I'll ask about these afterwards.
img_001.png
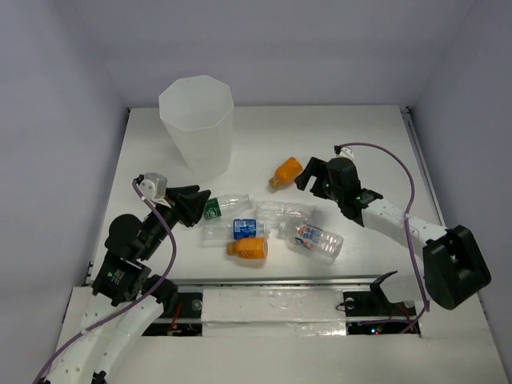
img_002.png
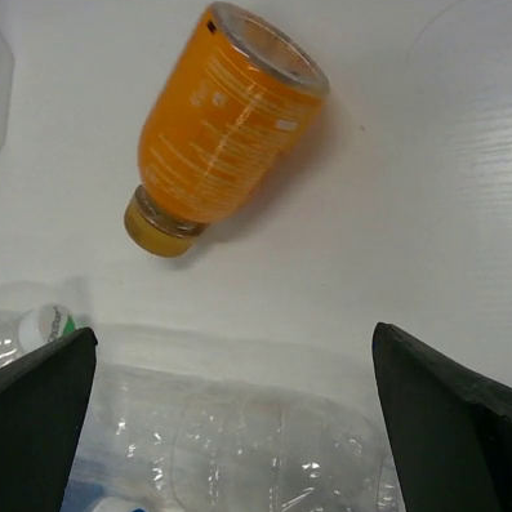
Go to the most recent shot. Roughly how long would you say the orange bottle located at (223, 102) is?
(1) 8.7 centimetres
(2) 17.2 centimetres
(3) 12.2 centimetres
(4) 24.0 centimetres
(3) 12.2 centimetres
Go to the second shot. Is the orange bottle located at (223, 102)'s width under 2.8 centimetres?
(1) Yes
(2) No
(2) No
